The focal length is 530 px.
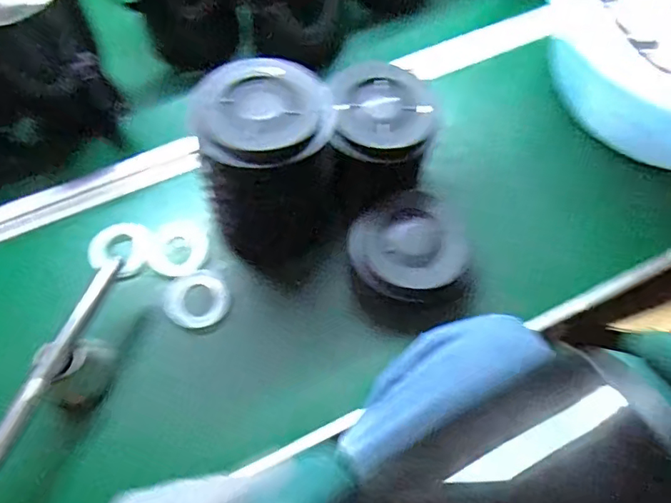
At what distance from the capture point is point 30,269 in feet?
2.069

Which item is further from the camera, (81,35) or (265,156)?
(81,35)

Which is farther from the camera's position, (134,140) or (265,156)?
(134,140)

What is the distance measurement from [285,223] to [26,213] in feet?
0.978

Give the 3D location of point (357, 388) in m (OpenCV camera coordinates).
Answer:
(0.022, 0.136, 0.530)

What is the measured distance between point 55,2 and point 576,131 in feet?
1.962

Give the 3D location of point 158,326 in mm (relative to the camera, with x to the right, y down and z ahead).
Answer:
(-178, 75, 536)

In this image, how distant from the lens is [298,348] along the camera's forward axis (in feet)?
1.763

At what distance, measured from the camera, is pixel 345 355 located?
537 millimetres

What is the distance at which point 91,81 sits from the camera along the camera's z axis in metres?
0.589

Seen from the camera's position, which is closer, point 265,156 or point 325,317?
point 265,156

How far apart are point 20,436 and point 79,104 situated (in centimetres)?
36.7

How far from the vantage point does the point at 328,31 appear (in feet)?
2.265

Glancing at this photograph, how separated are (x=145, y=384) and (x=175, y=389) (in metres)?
0.030

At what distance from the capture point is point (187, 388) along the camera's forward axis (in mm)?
527

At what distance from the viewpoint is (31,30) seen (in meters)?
0.530

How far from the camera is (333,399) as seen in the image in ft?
1.730

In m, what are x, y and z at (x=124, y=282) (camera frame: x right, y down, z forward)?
(-0.216, 0.032, 0.546)

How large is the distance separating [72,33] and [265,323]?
356 mm

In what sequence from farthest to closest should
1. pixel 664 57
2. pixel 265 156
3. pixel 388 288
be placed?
pixel 664 57 > pixel 388 288 > pixel 265 156

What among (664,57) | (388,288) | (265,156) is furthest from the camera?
(664,57)

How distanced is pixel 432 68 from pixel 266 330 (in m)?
0.369

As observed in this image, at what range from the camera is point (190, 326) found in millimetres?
539
